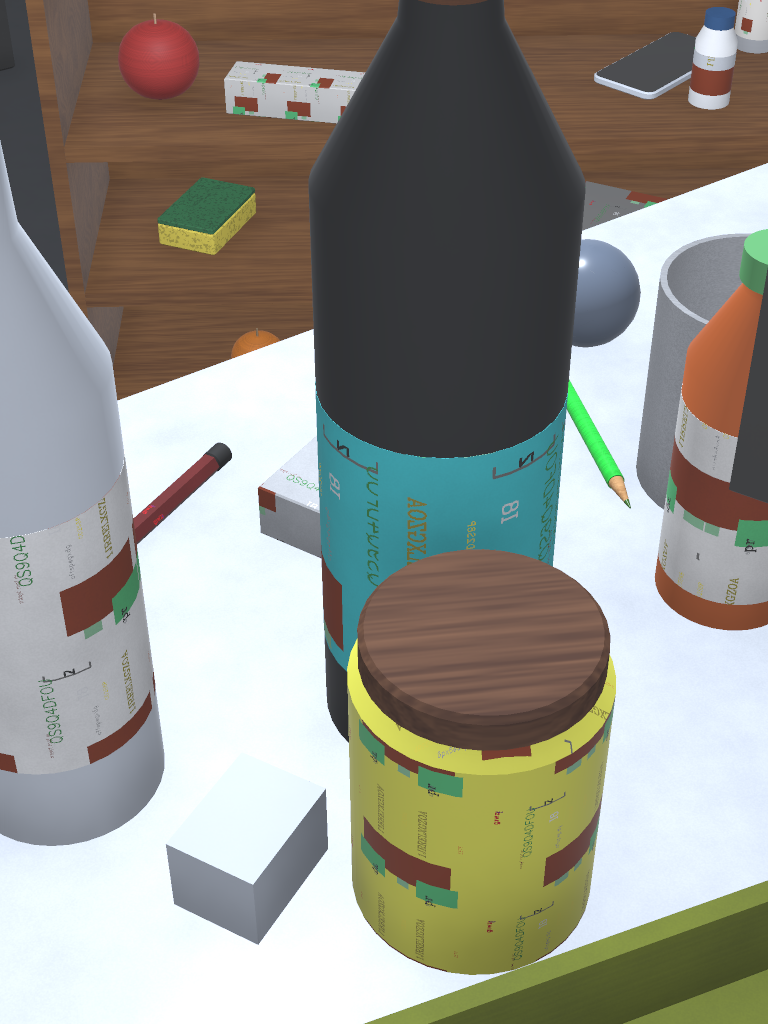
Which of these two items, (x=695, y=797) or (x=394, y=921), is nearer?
(x=394, y=921)

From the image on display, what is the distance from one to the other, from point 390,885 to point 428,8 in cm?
27.8

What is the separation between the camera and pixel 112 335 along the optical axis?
1875 mm

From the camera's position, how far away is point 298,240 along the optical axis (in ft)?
5.795

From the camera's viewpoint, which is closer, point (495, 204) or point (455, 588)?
point (495, 204)

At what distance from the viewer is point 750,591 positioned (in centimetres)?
66.0

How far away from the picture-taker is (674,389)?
698 mm

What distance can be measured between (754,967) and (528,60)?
1366mm

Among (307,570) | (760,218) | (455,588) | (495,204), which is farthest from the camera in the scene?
(760,218)

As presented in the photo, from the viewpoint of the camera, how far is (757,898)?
0.512 meters

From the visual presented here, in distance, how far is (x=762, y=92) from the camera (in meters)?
1.668

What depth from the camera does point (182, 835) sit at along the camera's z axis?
1.792 feet

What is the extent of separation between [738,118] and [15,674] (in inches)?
50.48

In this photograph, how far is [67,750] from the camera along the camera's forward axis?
0.555 metres

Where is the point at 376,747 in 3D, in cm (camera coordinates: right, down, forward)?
(-0.2, 7.3, 48.6)

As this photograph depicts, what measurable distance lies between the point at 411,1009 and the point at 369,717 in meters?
0.090

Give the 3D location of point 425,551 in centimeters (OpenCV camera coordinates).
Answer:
(1.4, 1.4, 54.0)

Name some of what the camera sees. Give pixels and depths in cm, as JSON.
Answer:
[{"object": "pen", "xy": [596, 445], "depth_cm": 76.4}]
